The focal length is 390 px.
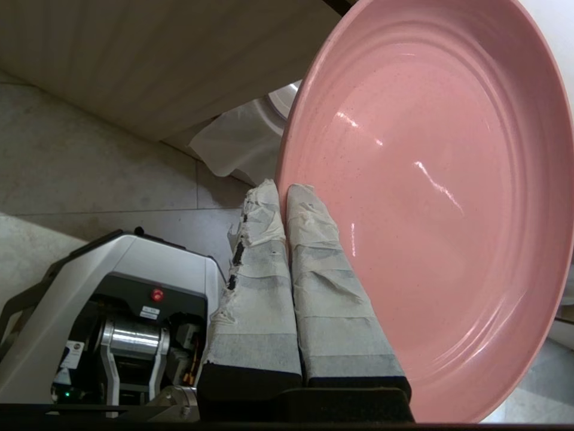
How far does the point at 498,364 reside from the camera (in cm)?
20.0

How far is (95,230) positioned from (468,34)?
103.6cm

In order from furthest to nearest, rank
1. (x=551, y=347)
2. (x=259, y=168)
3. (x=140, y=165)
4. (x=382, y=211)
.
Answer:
(x=551, y=347)
(x=140, y=165)
(x=259, y=168)
(x=382, y=211)

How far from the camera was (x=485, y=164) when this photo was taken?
21.0cm

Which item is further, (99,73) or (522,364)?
(99,73)

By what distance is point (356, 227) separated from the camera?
0.579 feet

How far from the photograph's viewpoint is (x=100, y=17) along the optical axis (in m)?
0.479

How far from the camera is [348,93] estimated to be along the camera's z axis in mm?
169

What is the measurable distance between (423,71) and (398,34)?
2.2 centimetres

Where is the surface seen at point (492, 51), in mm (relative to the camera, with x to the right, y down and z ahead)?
(97, -78, 194)

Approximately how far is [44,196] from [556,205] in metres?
1.061

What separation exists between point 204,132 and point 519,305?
66.3 cm

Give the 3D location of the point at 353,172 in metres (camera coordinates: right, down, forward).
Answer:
(0.028, -0.019, 0.175)

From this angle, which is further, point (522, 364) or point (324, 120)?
point (522, 364)

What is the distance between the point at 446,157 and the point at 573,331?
2277 mm

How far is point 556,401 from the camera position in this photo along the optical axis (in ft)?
7.855

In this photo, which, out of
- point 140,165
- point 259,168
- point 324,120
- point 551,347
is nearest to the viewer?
point 324,120

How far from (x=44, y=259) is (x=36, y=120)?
35.8cm

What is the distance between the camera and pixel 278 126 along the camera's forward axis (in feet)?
2.506

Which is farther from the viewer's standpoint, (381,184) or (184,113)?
(184,113)

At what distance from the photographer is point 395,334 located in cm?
18.7

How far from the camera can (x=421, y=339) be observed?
0.636 feet

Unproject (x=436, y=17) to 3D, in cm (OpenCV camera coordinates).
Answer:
(6.5, -8.7, 17.9)
